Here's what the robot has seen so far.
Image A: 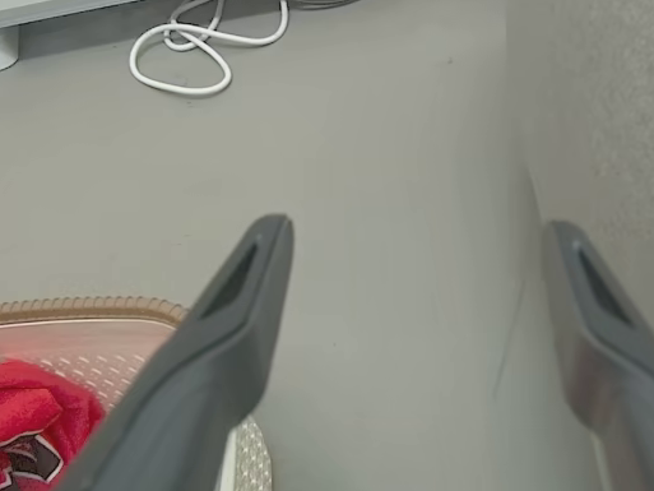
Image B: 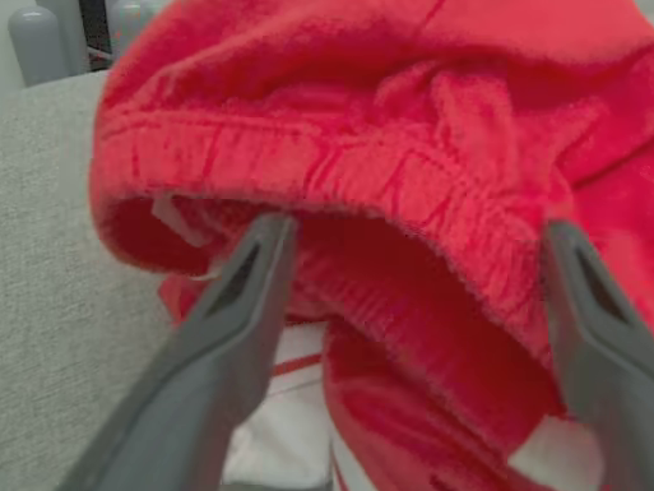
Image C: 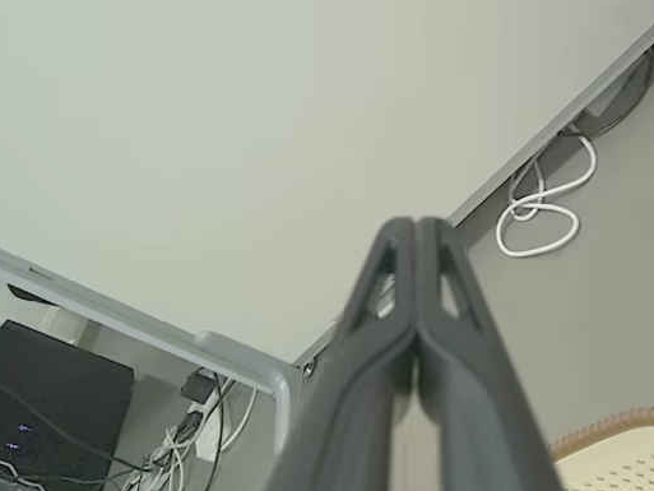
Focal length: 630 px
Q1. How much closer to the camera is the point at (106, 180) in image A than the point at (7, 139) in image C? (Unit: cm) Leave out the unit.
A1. 17.2

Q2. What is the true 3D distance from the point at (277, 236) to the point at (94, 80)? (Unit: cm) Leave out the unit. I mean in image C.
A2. 31.1

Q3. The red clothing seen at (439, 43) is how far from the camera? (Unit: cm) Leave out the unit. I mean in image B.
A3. 10.5

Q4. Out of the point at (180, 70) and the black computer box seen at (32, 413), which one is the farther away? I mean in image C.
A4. black computer box seen at (32, 413)

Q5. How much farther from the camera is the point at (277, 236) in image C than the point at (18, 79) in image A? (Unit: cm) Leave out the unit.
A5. 13.0

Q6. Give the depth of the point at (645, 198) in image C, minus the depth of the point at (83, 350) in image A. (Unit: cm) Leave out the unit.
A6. 28.3

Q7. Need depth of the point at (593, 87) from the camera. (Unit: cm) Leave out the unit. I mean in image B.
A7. 11.7

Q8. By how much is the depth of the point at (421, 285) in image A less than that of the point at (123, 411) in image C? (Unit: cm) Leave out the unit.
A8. 175.9

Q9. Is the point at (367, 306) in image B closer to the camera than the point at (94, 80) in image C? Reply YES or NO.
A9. YES

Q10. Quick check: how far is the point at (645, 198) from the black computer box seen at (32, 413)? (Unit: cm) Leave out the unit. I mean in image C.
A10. 184.7

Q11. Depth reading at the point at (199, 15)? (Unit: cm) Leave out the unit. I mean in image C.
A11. 70.8

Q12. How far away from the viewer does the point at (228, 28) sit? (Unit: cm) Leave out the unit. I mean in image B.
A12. 11.7

